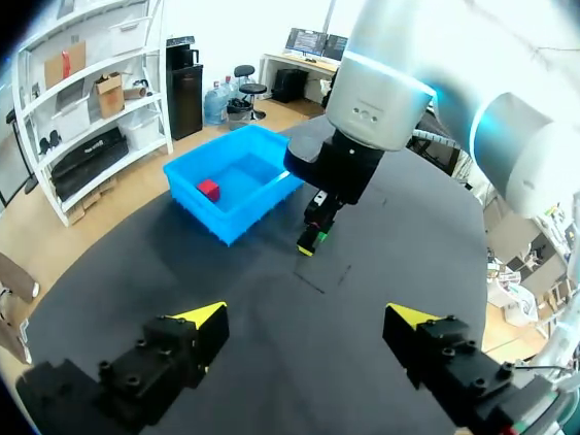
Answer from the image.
Length of the straight line joining the surface at column 412, row 308 and the blue plastic box seen at column 236, row 208?

Roughly 12.1 inches

Locate a red cube and estimate the distance from the camera (inches).

column 208, row 189, 13.5 inches

How far is the surface at column 268, row 253 from where the picture was taken?

Roughly 12.5 inches

